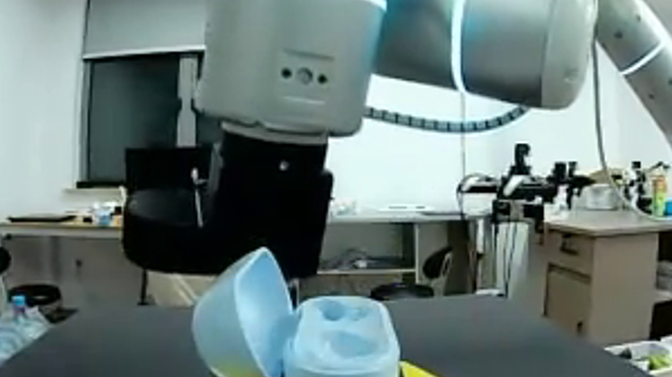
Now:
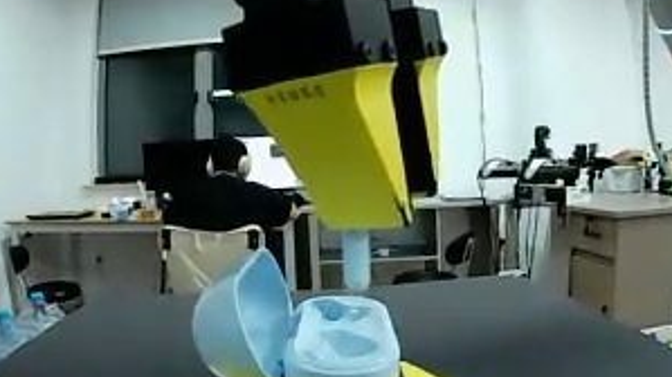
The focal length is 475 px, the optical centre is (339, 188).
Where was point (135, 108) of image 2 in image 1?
[119, 113]
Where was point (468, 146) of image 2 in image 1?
[448, 162]
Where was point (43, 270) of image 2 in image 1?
[24, 273]
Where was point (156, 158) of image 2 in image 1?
[138, 163]
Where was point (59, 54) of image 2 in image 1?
[45, 57]
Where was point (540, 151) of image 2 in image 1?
[520, 168]
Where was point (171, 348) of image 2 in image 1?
[168, 356]
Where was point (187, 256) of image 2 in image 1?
hidden
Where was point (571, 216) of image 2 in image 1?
[549, 233]
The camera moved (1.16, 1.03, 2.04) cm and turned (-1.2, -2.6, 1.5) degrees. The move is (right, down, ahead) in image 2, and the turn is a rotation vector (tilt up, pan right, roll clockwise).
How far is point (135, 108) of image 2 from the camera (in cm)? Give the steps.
Match in image 1: (119, 113)
Lens distortion: too large to triangulate
Depth by eye ≈ 302.0 cm
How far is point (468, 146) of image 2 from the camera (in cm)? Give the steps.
Match in image 1: (448, 162)
Lens distortion: small
Corrected for the turn = (448, 162) rotated by (1.2, 2.6, -1.5) degrees = (470, 148)
Disparity in x = 470 − 468 = 2 px, too small to triangulate
Depth by eye ≈ 292.6 cm
